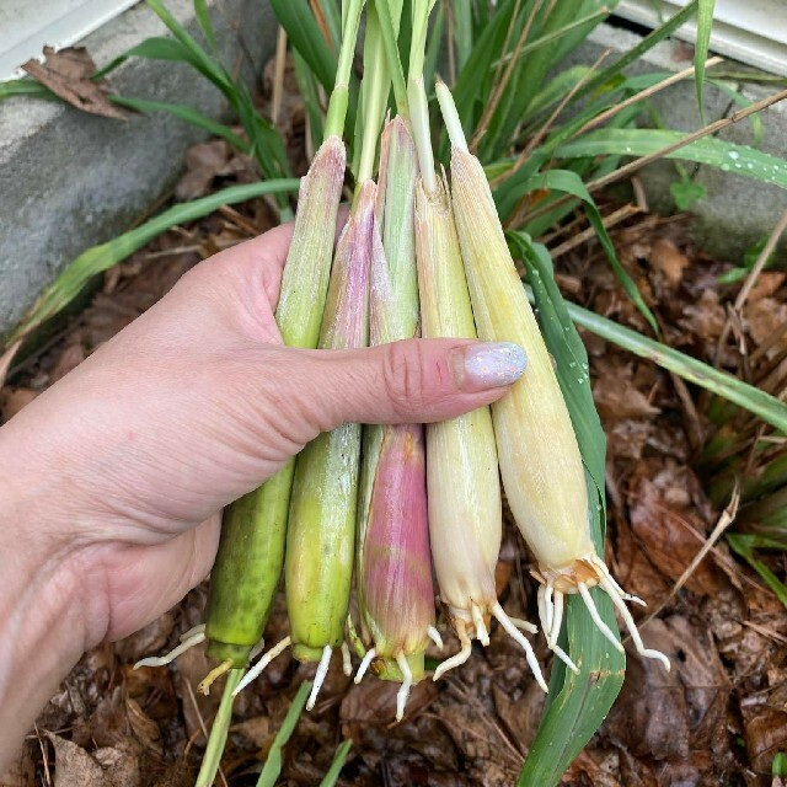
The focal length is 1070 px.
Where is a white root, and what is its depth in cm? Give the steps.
Pixel: (632, 625)
Edge pixels: (601, 578), (668, 672)
Size in pixels = sqrt((668 - 601)^2 + (672 - 578)^2) = 115 px
Actual size ≈ 2.8 cm
Depth = focal length * actual size / size in pixels = 1070 * 2.8 / 115 = 26.1 cm
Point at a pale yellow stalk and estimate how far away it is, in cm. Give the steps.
Pixel: (531, 408)
Edge pixels: (443, 89), (615, 644)
Size in pixels = sqrt((615 - 443)^2 + (644 - 89)^2) = 581 px
Actual size ≈ 14.9 cm
Depth = focal length * actual size / size in pixels = 1070 * 14.9 / 581 = 27.4 cm
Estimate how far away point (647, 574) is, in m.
0.35
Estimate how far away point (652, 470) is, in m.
0.37
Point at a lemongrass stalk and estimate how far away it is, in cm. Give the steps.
Pixel: (396, 453)
Edge pixels: (396, 118), (396, 713)
Size in pixels = 713 - 118 = 595 px
Actual size ≈ 15.4 cm
Depth = focal length * actual size / size in pixels = 1070 * 15.4 / 595 = 27.7 cm
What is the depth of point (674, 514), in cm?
36.0
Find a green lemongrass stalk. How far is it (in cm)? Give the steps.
Pixel: (459, 438)
Edge pixels: (419, 79), (469, 654)
Size in pixels = sqrt((469 - 419)^2 + (654 - 79)^2) = 577 px
Actual size ≈ 14.9 cm
Depth = focal length * actual size / size in pixels = 1070 * 14.9 / 577 = 27.6 cm
